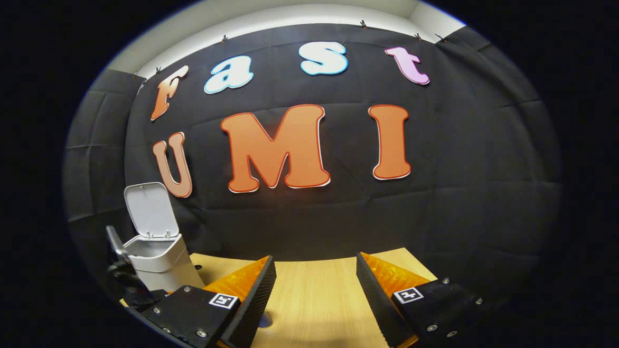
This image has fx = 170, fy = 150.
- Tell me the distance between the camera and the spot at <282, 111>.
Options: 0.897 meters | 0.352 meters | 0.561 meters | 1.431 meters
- 0.561 meters
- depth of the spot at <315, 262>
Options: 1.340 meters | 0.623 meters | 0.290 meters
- 0.623 meters
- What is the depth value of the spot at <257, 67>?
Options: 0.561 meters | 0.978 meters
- 0.561 meters
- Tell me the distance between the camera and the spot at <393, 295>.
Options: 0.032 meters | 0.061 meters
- 0.061 meters
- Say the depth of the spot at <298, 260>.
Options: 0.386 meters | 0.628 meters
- 0.628 meters
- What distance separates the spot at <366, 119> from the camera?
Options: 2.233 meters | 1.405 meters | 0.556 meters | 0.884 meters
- 0.556 meters
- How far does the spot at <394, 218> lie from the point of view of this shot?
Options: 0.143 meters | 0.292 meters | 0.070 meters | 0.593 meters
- 0.593 meters
